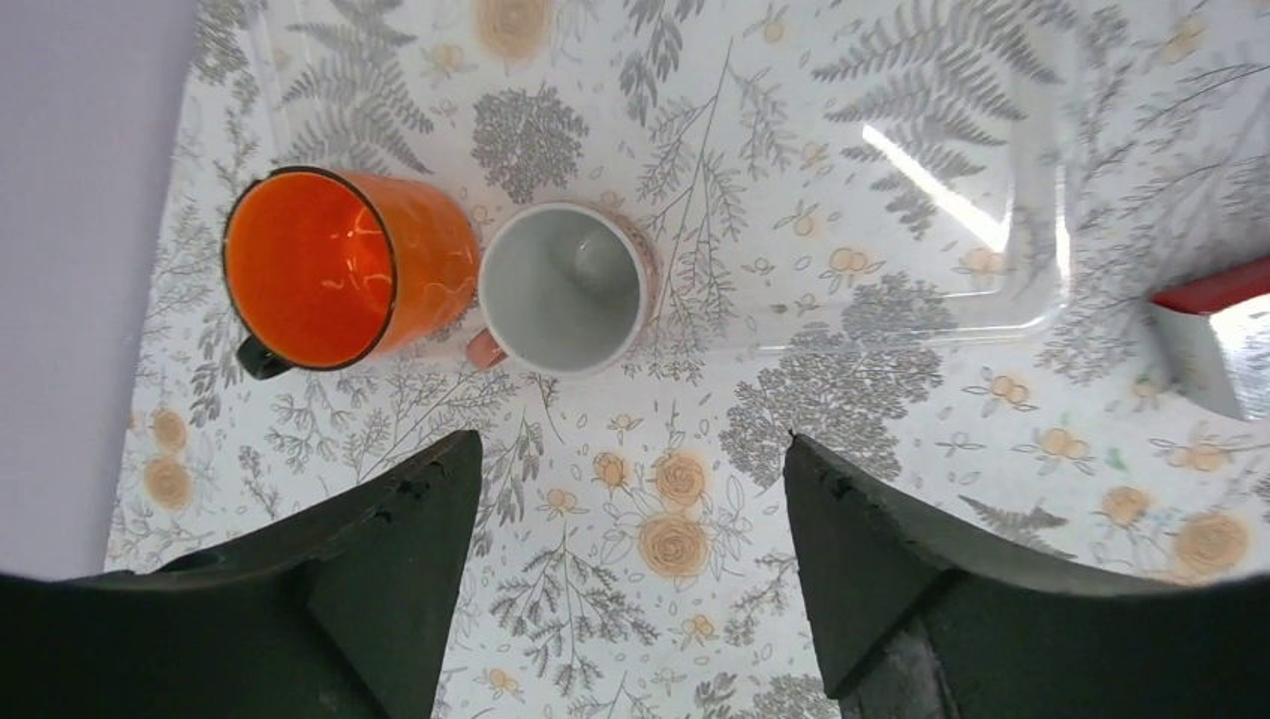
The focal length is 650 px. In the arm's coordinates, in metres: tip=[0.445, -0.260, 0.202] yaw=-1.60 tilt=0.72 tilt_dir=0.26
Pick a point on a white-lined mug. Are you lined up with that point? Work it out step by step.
White-lined mug: pixel (566, 283)
Spot straight below the gripper: (721, 336)
Gap right in the picture ≈ -0.079 m
Gap up in the picture ≈ 0.026 m
Picture right, in the arm's axes = (cos(yaw), sin(yaw)) = (cos(-1.60), sin(-1.60)) = (-0.029, -1.000)
Picture up, in the arm's axes = (-sin(yaw), cos(yaw)) = (1.000, -0.029)
Move = gap right × picture right + gap up × picture up = -0.079 × (-0.029, -1.000) + 0.026 × (1.000, -0.029) = (0.028, 0.078) m
Goal = tip + move = (0.445, -0.260) + (0.028, 0.078) = (0.473, -0.182) m
Distance to move = √(0.028² + 0.078²) = 0.083 m
Lined up (within 0.02 m)? 0.083 ≥ 0.02, so no
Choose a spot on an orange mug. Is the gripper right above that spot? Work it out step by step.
Orange mug: pixel (351, 255)
Spot straight below the gripper: (721, 336)
Gap right in the picture ≈ -0.198 m
Gap up in the picture ≈ 0.039 m
Picture right, in the arm's axes = (cos(yaw), sin(yaw)) = (cos(-1.60), sin(-1.60)) = (-0.029, -1.000)
Picture up, in the arm's axes = (-sin(yaw), cos(yaw)) = (1.000, -0.029)
Move = gap right × picture right + gap up × picture up = -0.198 × (-0.029, -1.000) + 0.039 × (1.000, -0.029) = (0.045, 0.197) m
Goal = tip + move = (0.445, -0.260) + (0.045, 0.197) = (0.490, -0.063) m
Distance to move = √(0.045² + 0.197²) = 0.202 m
Lined up (within 0.02 m)? 0.202 ≥ 0.02, so no
